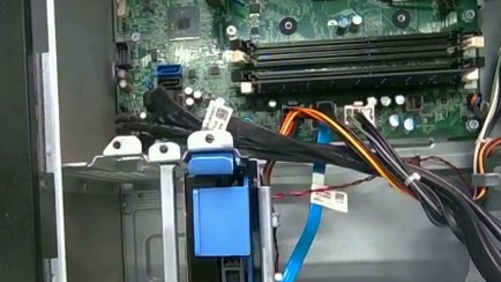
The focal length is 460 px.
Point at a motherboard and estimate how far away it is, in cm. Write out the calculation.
Position in the image: (269, 20)
Edge pixels: (116, 33), (477, 33)
Size in pixels = 477 - 116 = 361 px
Physical size ≈ 23.8 cm
Depth = focal length · physical size / size in pixels = 460 · 23.8 / 361 = 30.3 cm
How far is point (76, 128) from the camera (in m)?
0.232
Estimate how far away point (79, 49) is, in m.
0.242
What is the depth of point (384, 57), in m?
0.298
